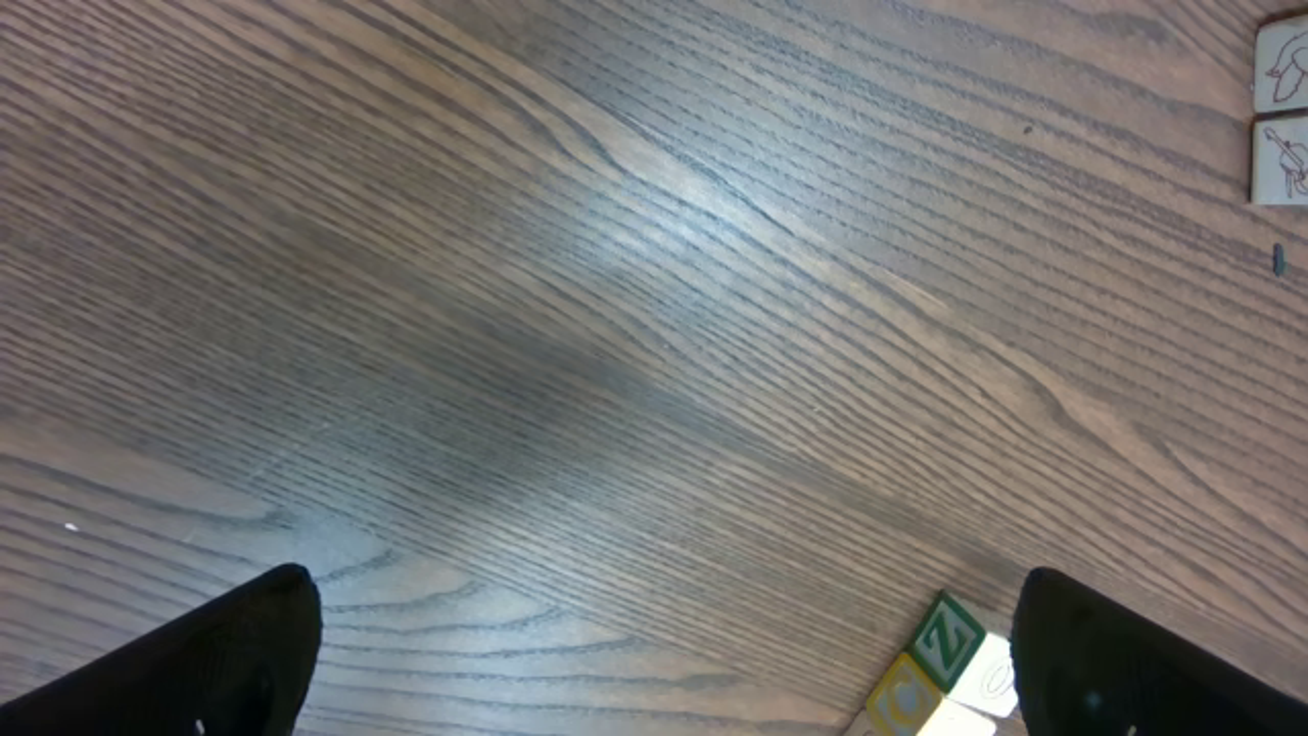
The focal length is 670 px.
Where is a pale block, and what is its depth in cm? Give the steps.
Position in the image: (1278, 187)
Edge pixels: (1279, 119), (1279, 203)
Size in the image = 203 - 119 = 84 px
Actual size ~ 2.9 cm
Depth = focal length * actual size / size in the image = 670 * 2.9 / 84 = 23.1 cm
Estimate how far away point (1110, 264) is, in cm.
24.8
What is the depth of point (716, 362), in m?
0.230
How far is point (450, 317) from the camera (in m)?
0.211
